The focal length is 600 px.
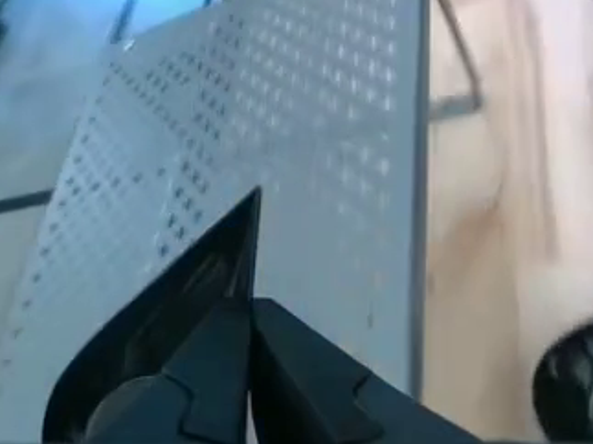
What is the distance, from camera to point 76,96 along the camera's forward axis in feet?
7.726

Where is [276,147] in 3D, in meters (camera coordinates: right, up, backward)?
(-0.010, 0.034, -0.273)

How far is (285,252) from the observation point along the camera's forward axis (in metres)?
0.240

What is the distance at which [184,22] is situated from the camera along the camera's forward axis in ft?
1.207

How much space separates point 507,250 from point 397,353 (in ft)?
0.567

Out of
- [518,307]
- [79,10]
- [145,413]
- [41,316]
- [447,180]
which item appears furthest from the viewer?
[79,10]

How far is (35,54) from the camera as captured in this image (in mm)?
2771

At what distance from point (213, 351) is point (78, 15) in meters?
3.045

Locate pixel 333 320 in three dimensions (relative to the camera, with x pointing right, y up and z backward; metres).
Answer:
(0.012, -0.035, -0.215)

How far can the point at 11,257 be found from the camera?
6.503ft

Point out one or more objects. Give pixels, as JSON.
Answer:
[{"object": "small black plate", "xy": [160, 320]}]

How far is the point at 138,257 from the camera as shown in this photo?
0.278 m

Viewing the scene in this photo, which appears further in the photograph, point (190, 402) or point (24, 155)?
point (24, 155)

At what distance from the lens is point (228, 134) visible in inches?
11.58

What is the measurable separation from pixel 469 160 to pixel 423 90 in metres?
0.143

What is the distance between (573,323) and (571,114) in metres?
0.129

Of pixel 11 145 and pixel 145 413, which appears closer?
pixel 145 413

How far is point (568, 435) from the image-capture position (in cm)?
26.7
